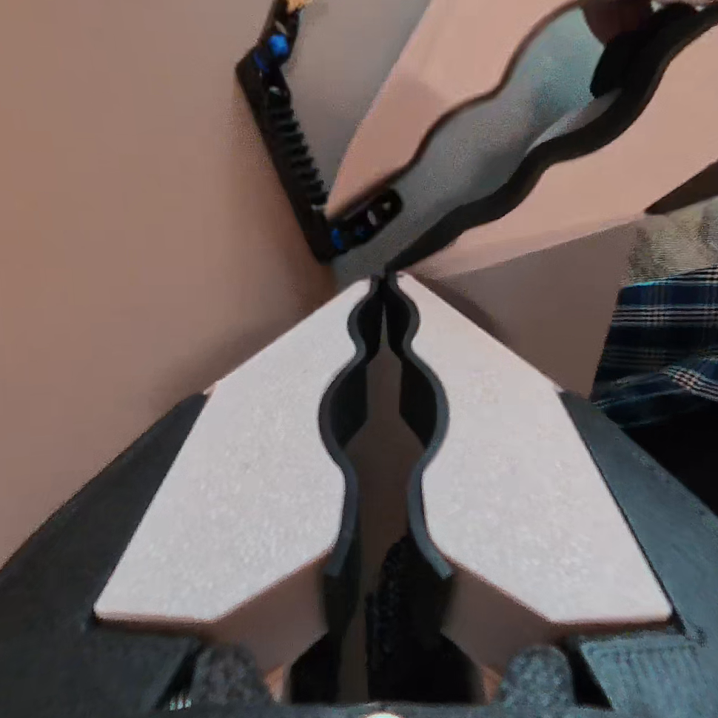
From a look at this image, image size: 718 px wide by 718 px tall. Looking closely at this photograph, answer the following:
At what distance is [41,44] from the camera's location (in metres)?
0.131

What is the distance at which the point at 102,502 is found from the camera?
79 millimetres

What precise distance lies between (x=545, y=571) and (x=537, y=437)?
2.3cm

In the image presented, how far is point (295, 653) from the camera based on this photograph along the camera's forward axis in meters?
0.076

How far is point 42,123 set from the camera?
130mm

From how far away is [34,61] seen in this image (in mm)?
130

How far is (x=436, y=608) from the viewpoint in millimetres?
73

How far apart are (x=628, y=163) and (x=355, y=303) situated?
68mm

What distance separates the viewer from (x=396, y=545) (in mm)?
167

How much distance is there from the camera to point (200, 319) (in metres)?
0.145

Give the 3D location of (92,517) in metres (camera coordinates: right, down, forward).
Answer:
(-0.033, 0.020, 0.077)

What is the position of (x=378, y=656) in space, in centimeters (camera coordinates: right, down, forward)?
(0.6, 7.8, 16.0)

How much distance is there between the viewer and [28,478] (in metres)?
0.125

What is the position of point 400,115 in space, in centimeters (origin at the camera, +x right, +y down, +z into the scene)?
(1.0, -5.4, 12.9)
